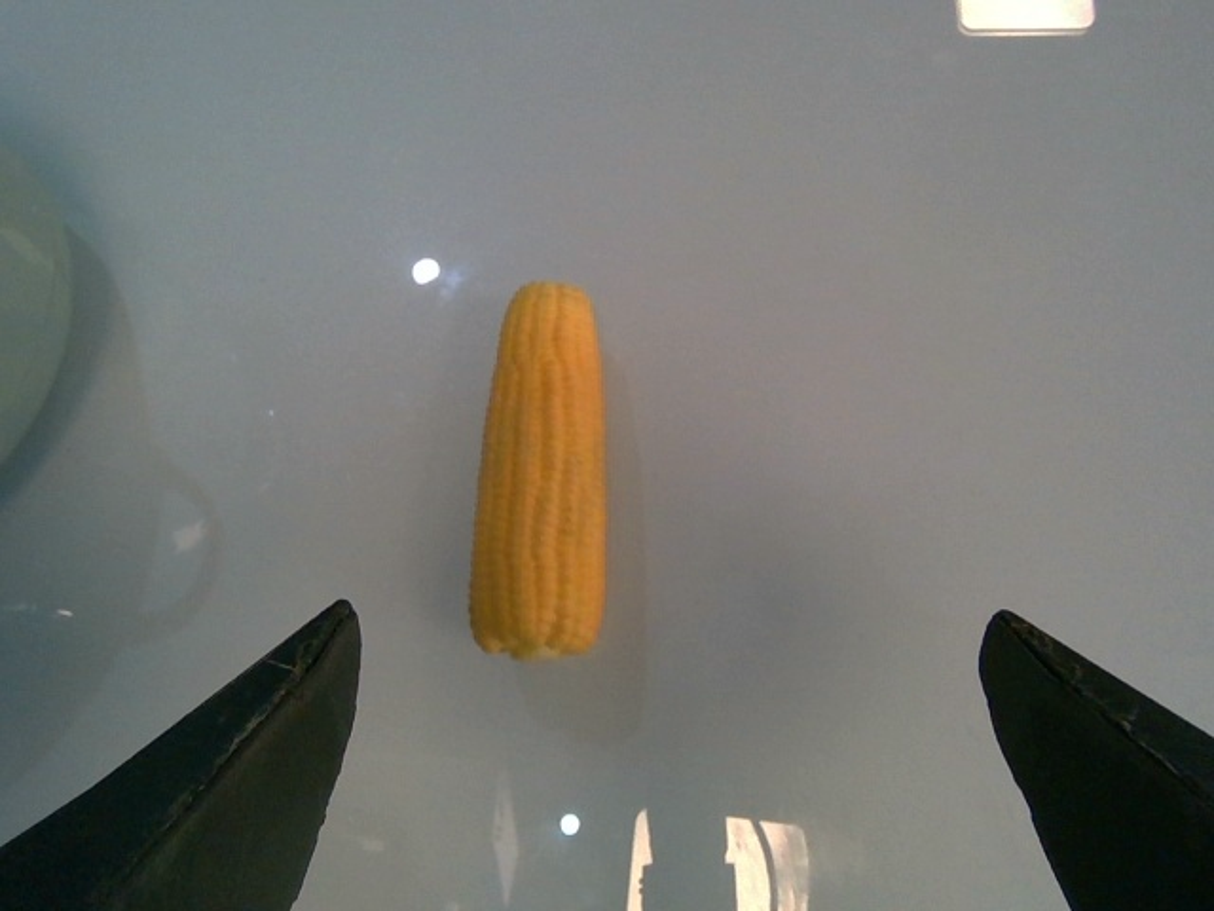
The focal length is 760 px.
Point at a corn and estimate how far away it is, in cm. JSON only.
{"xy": [541, 477], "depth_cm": 27.0}
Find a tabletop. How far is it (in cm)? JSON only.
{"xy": [854, 380], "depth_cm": 33.9}
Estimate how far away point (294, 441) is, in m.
0.343
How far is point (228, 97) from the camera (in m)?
0.415
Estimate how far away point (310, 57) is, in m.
0.421
